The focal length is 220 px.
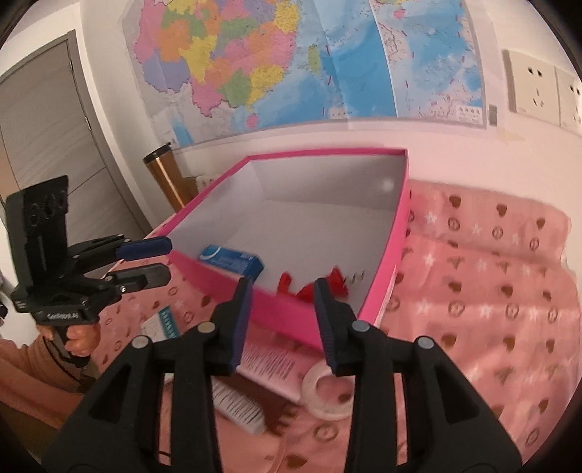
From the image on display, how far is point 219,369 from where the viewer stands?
64mm

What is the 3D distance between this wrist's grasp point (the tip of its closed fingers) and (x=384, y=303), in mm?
116

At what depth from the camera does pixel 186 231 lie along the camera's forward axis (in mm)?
328

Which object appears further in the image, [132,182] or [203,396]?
[132,182]

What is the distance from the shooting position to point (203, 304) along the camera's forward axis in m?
0.30

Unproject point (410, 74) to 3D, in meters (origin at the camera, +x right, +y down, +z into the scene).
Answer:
(0.163, -0.195, 0.199)

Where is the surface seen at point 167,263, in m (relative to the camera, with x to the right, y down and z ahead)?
(-0.235, 0.072, 0.412)

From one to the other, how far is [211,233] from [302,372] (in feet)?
0.88

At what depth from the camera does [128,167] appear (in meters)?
1.19

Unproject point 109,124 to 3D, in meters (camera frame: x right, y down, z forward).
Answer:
(-1.113, -0.668, 1.008)

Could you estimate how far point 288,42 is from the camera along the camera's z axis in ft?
0.84

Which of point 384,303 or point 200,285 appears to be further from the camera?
point 200,285

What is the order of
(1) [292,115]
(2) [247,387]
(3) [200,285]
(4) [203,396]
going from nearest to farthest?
(4) [203,396] → (2) [247,387] → (3) [200,285] → (1) [292,115]

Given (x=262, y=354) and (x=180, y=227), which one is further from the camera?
(x=180, y=227)

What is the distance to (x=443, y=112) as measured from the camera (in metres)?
0.20

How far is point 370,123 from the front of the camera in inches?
11.09

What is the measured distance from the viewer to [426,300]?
0.20 m

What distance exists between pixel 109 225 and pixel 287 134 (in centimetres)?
140.4

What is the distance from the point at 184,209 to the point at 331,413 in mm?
325

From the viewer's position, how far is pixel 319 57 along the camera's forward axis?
9.93 inches

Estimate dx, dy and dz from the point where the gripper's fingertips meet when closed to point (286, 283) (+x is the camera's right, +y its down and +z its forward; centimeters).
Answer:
(0.4, 3.2, 14.6)

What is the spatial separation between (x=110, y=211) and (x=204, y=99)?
3.958 feet

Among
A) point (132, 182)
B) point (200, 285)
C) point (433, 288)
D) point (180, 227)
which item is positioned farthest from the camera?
point (132, 182)

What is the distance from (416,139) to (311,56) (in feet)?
0.64

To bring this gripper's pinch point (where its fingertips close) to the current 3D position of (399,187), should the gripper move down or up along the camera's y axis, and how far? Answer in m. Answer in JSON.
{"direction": "up", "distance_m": 0.095}

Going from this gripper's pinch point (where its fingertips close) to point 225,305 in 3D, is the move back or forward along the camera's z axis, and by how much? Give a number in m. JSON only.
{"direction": "back", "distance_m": 0.038}

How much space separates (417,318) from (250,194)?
0.36 meters
